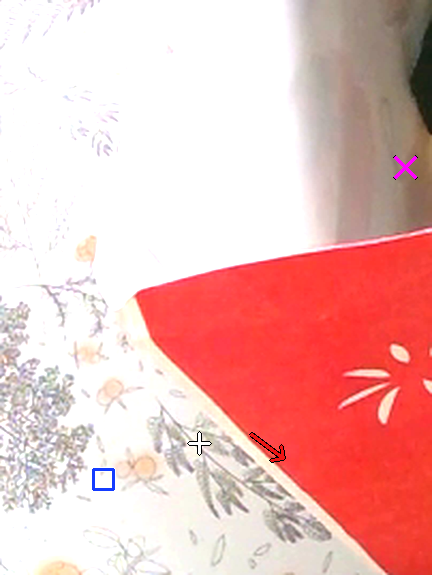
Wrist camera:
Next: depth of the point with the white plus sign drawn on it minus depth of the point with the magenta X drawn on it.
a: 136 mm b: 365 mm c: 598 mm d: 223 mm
a
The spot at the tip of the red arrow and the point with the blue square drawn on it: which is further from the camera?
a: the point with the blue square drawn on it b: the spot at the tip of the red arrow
a
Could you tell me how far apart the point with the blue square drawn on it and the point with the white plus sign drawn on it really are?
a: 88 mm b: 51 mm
b
